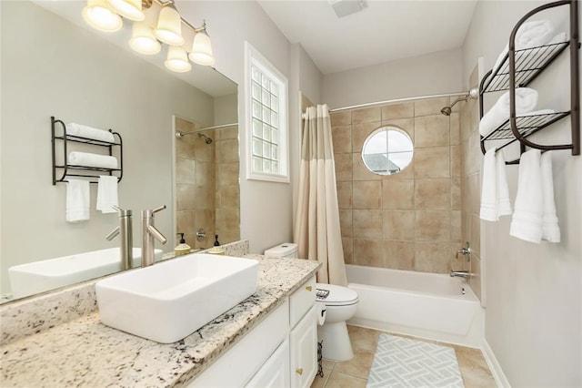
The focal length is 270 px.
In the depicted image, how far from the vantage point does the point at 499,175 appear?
1.19 metres

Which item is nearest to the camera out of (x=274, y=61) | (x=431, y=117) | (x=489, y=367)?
(x=489, y=367)

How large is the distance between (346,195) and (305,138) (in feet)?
3.14

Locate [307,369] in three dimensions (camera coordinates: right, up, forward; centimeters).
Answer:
(9, -93, 144)

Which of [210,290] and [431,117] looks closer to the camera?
[210,290]

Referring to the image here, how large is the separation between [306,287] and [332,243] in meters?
1.03

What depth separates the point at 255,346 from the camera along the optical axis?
3.08 feet

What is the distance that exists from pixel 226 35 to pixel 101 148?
3.81ft

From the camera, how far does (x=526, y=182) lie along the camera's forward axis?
1001mm

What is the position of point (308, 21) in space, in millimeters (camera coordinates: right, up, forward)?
(151, 1465, 2295)

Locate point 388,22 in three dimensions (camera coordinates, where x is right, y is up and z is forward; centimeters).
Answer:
(84, 147, 231)

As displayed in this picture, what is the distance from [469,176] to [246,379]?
7.75ft

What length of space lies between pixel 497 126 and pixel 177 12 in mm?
1548

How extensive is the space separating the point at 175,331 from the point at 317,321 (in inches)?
47.8

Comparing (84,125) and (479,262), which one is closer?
(84,125)

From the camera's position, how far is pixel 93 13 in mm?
1001

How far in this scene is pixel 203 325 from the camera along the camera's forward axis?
0.81 m

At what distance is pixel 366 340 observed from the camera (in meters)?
2.19

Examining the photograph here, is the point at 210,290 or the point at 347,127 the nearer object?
the point at 210,290

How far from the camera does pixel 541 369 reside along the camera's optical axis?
1.15 m

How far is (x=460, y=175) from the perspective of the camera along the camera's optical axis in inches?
106

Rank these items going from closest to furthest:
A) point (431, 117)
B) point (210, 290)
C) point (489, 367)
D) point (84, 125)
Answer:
point (210, 290) → point (84, 125) → point (489, 367) → point (431, 117)

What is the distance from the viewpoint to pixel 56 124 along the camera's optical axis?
898 mm
